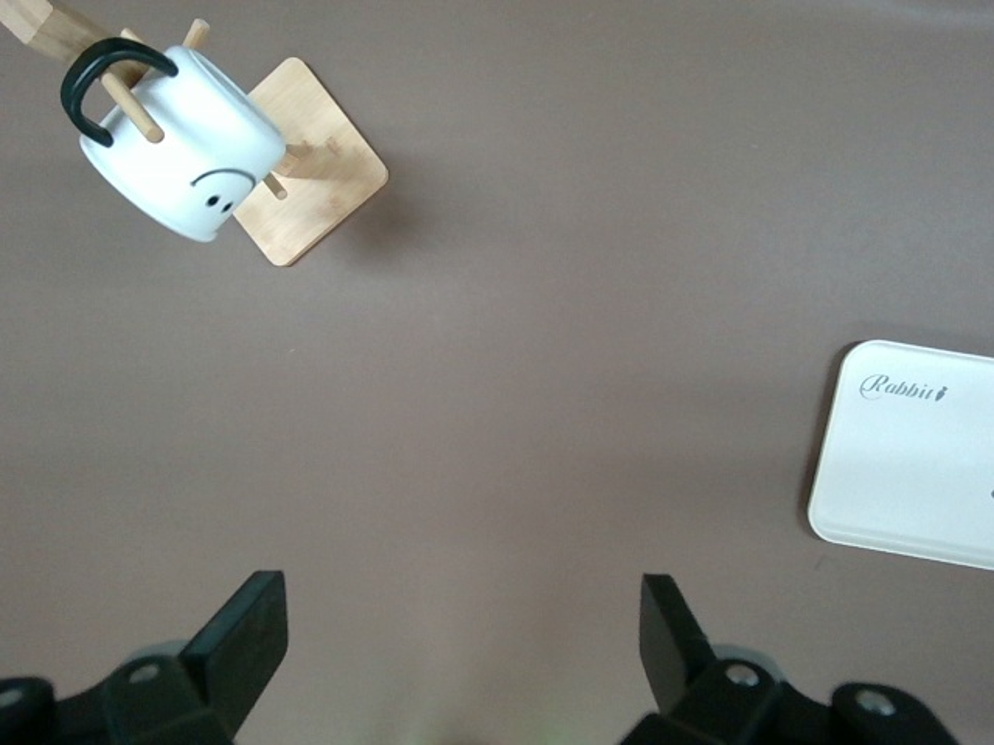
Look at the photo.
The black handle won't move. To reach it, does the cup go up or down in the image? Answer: up
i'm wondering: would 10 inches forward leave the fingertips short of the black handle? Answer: nope
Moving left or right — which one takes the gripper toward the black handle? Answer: left
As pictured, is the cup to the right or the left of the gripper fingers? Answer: left
